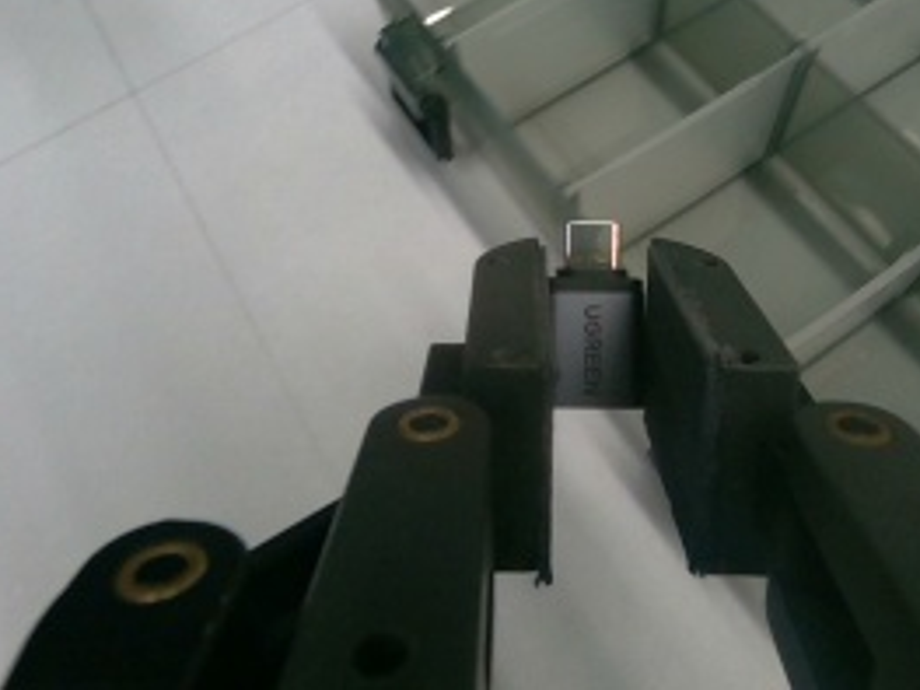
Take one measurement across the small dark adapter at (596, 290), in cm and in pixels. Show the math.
Physical size ≈ 2.4 cm
Endpoints: (596, 222), (596, 404)
Apparent size = 404 - 222 = 182 px
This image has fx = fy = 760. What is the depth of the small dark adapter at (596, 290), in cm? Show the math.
Distance from the camera = focal length · physical size / apparent size = 760 · 2.4 / 182 = 10.0 cm
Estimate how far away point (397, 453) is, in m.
0.07
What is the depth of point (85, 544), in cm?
17.4
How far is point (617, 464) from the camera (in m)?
0.17
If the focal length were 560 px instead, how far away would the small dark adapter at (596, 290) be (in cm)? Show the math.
Distance from the camera = focal length · physical size / apparent size = 560 · 2.4 / 182 = 7.4 cm
